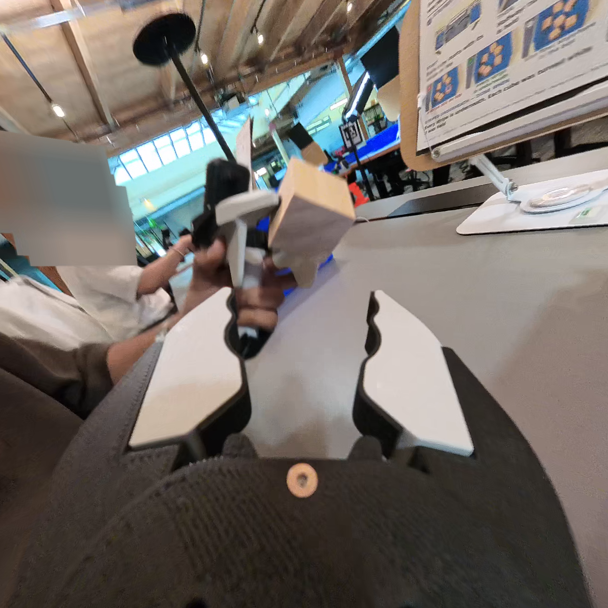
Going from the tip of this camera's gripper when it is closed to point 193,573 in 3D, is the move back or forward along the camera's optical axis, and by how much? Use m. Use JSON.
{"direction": "back", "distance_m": 0.106}

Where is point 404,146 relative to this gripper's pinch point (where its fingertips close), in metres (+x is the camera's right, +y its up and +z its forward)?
(0.166, 0.252, 0.273)

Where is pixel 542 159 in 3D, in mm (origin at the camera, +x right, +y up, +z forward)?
(2135, 1291, 2283)

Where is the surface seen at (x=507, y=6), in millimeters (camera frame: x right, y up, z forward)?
(220, 322, 276)

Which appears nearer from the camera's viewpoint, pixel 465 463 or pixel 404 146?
pixel 465 463

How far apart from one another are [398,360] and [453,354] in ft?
0.068

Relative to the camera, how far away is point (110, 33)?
3276 mm

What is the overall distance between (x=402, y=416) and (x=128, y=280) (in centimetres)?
105.6

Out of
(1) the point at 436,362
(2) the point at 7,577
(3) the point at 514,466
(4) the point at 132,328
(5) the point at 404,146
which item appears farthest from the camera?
(4) the point at 132,328

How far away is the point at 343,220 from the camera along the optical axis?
14.1 centimetres

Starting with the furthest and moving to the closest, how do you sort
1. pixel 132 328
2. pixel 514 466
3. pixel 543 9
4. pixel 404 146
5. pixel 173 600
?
pixel 132 328 → pixel 404 146 → pixel 543 9 → pixel 514 466 → pixel 173 600

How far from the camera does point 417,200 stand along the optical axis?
2.278 ft

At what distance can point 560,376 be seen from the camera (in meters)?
0.190

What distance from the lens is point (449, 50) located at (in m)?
0.330

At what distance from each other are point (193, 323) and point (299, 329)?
335 millimetres

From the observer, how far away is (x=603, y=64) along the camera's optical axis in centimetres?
23.1

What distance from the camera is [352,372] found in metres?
0.292

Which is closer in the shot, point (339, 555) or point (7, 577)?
point (339, 555)

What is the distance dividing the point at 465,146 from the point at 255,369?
0.422 m

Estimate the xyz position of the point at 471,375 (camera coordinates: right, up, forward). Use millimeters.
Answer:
(52, -22, 79)

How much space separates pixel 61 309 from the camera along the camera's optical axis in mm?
1081

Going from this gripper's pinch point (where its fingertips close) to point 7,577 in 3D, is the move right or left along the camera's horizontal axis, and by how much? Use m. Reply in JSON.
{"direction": "left", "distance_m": 0.194}

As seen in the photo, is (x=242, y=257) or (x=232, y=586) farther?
(x=242, y=257)

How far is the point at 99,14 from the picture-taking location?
2.957m

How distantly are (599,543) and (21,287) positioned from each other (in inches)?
62.38

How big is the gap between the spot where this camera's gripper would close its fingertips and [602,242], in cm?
35.1

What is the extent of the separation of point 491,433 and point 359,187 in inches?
174.23
